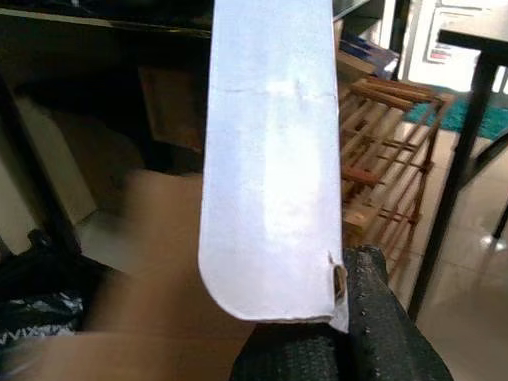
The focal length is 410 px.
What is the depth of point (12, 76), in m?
0.881
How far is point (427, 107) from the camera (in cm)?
83.3
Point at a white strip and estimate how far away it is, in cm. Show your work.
Pixel: (273, 150)
Edges: (204, 165), (339, 165)
Span in pixels = 339 − 204 = 135 px
Actual span ≈ 2.4 cm
Distance from the camera = focal length × actual span ÷ span in pixels = 410 × 2.4 ÷ 135 = 7.3 cm
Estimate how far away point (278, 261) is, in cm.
6.5
